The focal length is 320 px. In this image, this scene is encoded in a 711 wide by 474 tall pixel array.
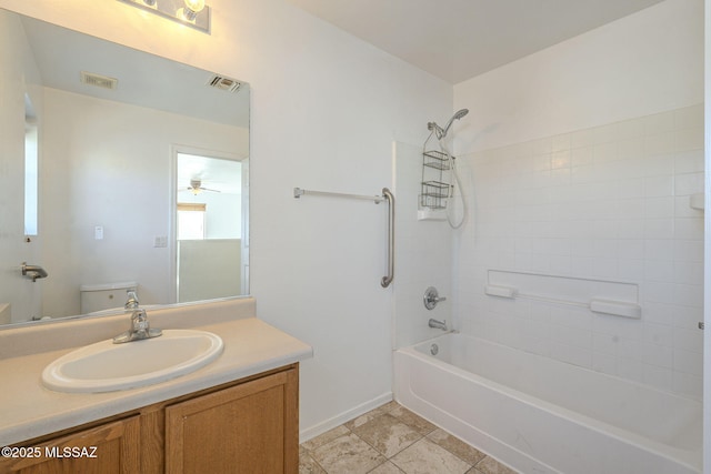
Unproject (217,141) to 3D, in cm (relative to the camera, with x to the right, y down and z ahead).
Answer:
(-68, -47, 155)

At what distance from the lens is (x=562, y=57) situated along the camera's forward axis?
211cm

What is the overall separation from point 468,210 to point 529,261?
0.63m

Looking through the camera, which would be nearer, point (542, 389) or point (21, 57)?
point (21, 57)

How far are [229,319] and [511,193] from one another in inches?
82.6

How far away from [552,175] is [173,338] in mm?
2393

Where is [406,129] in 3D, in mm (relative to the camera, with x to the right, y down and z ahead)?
(376, -803, 2357)

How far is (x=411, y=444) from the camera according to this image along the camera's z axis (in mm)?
1811

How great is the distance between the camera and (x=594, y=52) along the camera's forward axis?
1.98m

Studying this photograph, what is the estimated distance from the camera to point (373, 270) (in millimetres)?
2176

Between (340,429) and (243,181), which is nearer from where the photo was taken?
(243,181)

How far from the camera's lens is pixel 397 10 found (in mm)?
1799

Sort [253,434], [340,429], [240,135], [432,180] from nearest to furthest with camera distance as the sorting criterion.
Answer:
1. [253,434]
2. [240,135]
3. [340,429]
4. [432,180]

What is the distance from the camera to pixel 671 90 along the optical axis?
1717 millimetres

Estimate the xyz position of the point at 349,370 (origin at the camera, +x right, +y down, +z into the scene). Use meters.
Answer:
(-0.04, 0.86, 2.04)

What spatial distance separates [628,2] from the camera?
5.70 ft

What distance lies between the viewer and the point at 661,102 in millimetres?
1749

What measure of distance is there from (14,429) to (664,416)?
262 centimetres

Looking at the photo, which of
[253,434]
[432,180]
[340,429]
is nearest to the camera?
[253,434]

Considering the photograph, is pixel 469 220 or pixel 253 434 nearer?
pixel 253 434

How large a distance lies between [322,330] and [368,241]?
64 centimetres

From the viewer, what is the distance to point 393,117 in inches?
89.7

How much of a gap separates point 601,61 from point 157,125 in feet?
8.30
